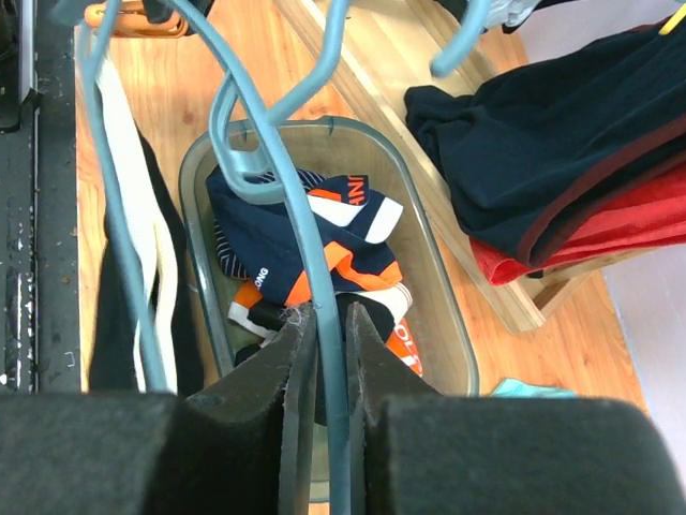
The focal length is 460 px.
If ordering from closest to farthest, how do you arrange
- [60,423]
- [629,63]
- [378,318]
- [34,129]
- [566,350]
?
1. [60,423]
2. [378,318]
3. [34,129]
4. [629,63]
5. [566,350]

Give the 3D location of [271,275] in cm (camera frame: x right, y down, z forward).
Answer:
(-6.4, 1.6, 41.9)

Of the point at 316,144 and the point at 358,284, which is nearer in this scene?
the point at 358,284

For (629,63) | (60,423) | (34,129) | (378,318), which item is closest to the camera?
(60,423)

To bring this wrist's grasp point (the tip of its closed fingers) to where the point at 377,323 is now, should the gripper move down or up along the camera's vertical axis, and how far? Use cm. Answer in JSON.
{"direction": "down", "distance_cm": 4.1}

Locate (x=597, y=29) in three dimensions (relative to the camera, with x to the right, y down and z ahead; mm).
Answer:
(394, -352, 695)

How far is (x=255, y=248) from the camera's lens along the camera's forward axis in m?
0.42

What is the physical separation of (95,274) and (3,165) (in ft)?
0.46

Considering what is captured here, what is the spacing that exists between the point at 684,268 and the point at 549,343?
0.20 metres

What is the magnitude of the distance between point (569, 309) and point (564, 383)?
0.357ft

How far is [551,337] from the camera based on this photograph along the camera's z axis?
0.63 m

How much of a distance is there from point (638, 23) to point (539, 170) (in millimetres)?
317

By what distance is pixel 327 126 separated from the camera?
509 mm

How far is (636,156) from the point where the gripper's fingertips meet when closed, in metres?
0.33

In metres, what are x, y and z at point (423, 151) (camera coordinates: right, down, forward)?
(0.105, -0.136, 0.593)

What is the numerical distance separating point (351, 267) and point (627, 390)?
48.1 centimetres

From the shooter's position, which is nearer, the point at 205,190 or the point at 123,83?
the point at 205,190

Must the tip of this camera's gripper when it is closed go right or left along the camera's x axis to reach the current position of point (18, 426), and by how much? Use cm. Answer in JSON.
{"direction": "left", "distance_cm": 2.1}

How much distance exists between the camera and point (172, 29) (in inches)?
10.47

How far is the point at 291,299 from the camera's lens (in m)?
0.42

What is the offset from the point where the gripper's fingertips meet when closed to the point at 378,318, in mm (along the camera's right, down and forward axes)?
(35, 36, 270)

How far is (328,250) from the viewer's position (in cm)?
42.1

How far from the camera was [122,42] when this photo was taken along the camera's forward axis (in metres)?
0.54

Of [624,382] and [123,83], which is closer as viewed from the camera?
[123,83]

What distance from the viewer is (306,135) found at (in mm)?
514

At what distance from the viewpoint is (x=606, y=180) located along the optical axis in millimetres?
390

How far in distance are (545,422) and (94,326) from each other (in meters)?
0.47
